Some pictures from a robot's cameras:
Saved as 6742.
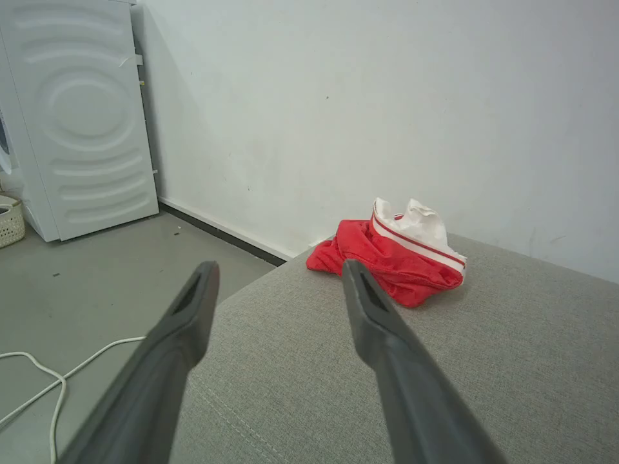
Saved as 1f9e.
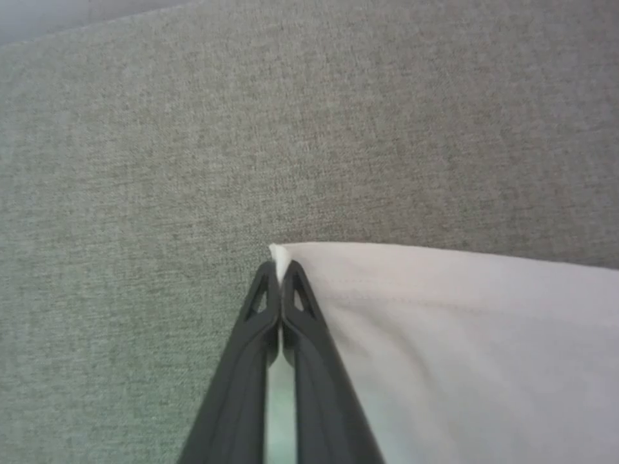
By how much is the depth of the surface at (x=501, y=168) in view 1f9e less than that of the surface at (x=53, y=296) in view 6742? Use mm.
872 millimetres
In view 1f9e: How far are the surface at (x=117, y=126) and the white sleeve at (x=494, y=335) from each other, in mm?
158 millimetres
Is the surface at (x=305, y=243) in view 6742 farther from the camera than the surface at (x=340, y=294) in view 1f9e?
yes
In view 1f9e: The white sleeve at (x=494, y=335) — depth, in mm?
103 millimetres
